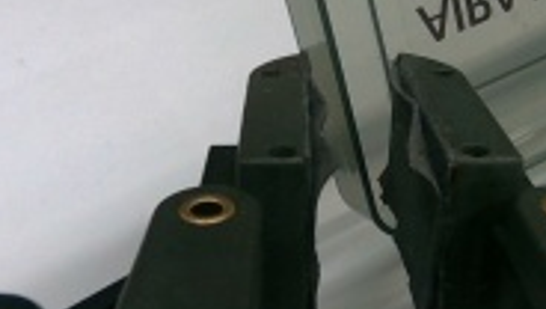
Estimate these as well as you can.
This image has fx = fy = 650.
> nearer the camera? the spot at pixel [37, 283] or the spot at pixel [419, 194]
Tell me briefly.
The nearer one is the spot at pixel [419, 194].
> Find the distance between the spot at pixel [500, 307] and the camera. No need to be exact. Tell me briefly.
Estimated at 3 inches.
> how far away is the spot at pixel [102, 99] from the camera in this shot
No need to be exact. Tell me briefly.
About 6 inches from the camera.
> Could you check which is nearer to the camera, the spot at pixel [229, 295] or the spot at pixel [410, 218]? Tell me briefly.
The spot at pixel [229, 295] sits closer.
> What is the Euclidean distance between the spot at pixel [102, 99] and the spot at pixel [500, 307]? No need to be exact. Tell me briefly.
Looks like 4 inches.
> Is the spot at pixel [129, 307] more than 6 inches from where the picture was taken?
no
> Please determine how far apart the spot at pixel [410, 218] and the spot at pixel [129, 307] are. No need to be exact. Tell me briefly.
Estimated: 2 inches.
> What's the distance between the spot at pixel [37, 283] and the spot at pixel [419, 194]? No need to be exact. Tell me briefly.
My estimate is 3 inches.
